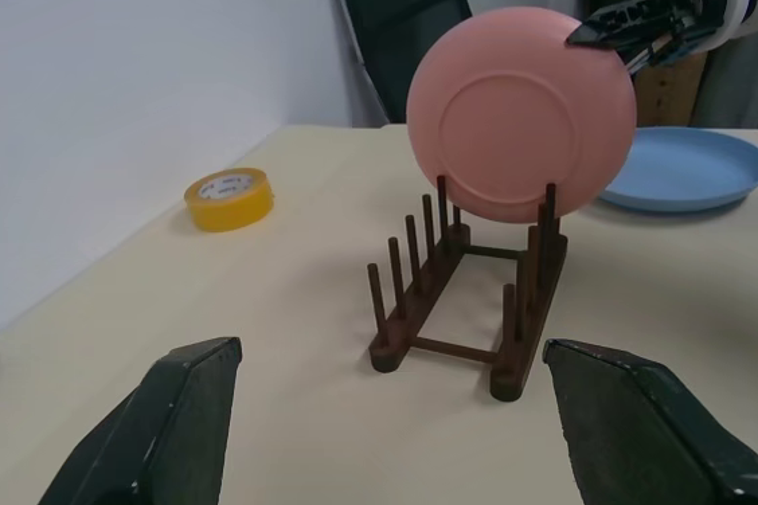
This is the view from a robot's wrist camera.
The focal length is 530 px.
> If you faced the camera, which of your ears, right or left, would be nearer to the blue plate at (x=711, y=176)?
Left
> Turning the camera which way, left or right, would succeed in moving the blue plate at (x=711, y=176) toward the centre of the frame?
Right
